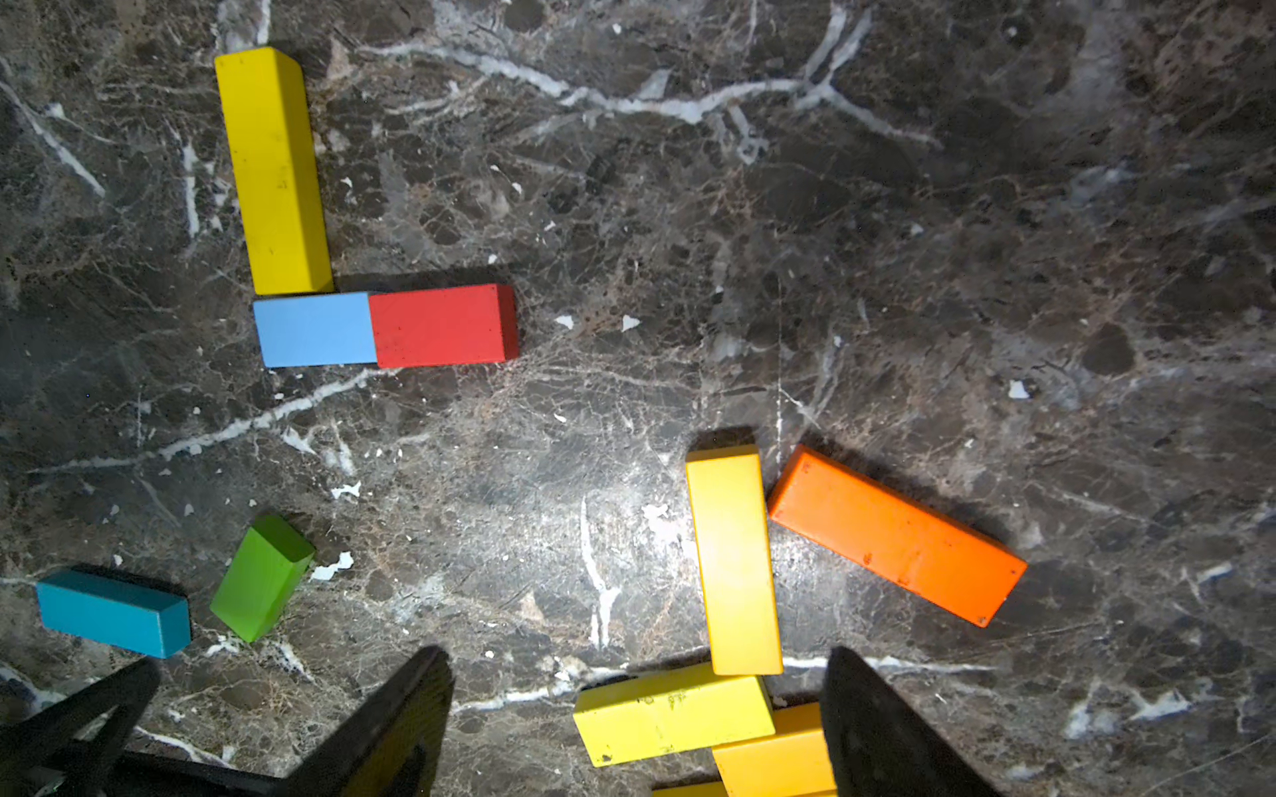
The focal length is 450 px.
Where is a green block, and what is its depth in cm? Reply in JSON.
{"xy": [272, 560], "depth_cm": 22.4}
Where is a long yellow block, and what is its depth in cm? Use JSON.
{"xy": [259, 76], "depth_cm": 18.0}
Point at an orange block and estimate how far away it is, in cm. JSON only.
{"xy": [914, 546], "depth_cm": 16.7}
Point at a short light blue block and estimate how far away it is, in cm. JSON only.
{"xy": [126, 616], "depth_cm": 25.0}
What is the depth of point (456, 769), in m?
0.245
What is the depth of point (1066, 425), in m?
0.164
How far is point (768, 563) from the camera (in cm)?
17.8
